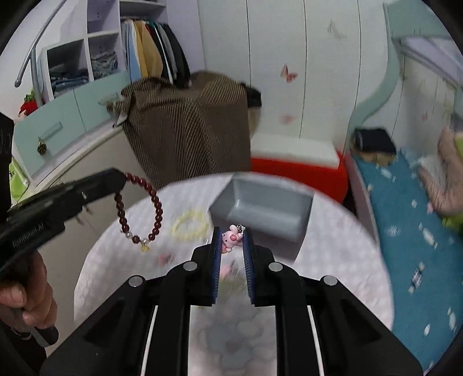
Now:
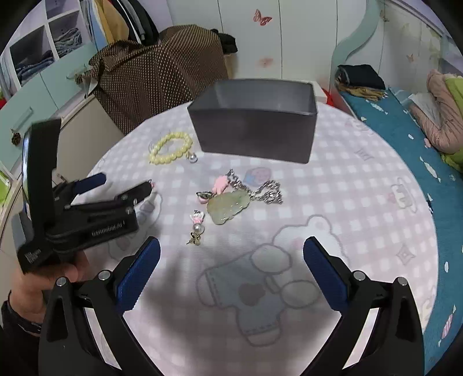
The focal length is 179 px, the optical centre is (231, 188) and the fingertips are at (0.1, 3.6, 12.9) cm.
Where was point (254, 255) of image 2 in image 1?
[238, 324]
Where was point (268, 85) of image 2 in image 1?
[279, 192]
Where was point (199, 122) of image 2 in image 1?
[215, 220]
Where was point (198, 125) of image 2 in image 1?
[215, 223]
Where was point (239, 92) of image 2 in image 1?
[254, 194]
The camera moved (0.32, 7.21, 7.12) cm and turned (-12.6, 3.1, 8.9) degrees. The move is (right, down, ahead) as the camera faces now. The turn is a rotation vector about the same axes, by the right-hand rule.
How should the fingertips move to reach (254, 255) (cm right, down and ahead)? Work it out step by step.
In image 1: (238, 324)
Lens distortion: too large to triangulate
Depth by eye ≈ 14.7 cm
Right of the camera ≈ 2.0 cm
Down from the camera ≈ 5.8 cm
Offset = (right, down, depth) - fingertips = (2.0, 5.8, 14.7) - (0.1, 3.6, 12.9) = (1.9, 2.2, 1.8) cm
If I closed now, would that point be between the fingertips? no
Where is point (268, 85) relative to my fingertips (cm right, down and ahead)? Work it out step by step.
In image 1: (279, 192)
Lens distortion: too large to triangulate
Depth by eye ≈ 21.4 cm
Right of the camera ≈ 5.2 cm
Down from the camera ≈ -14.2 cm
Offset = (right, down, depth) - fingertips = (5.2, -14.2, 21.4) - (0.1, 3.6, 12.9) = (5.1, -17.8, 8.5) cm
If I closed now, would that point be between the fingertips? no
